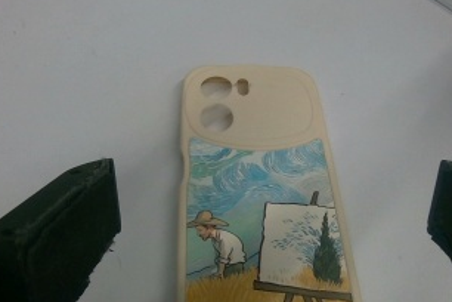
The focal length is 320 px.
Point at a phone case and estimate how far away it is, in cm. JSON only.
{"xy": [268, 273], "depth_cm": 14.1}
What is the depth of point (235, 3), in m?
0.242
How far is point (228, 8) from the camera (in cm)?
23.9
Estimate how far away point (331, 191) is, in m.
0.164
